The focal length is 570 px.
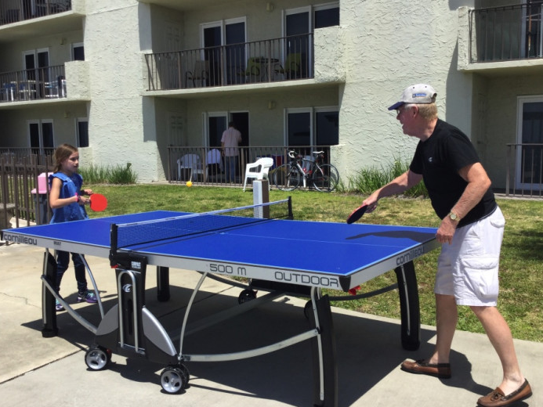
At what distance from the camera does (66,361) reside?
4550mm

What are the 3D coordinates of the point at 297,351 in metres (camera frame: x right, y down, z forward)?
(0.21, 1.23, 4.75)

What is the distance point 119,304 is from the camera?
409 cm

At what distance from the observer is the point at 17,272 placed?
24.0 feet

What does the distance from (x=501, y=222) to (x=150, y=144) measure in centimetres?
1646

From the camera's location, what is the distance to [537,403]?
3.67m

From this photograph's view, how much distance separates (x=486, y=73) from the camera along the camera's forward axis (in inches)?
549

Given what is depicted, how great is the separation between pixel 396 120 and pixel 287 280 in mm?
11839

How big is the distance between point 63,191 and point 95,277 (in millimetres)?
1738

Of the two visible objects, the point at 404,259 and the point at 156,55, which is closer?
the point at 404,259

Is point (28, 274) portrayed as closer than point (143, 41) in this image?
Yes

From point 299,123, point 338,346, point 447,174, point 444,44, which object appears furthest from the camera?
point 299,123

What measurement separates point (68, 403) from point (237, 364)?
127cm

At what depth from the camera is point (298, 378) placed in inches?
164

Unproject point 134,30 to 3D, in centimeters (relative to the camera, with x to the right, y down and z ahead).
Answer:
(-450, -569, 1876)

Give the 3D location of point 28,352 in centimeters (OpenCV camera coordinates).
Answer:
(-200, 123, 471)

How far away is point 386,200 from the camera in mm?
12275

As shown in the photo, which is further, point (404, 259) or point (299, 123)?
point (299, 123)

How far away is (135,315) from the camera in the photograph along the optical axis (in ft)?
13.2

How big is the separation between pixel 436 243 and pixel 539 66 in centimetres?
1002

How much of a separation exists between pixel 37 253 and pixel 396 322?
18.2 ft

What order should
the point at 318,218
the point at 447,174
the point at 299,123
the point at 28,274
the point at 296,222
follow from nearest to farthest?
the point at 447,174
the point at 296,222
the point at 28,274
the point at 318,218
the point at 299,123

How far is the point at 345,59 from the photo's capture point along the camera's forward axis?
14.9 m
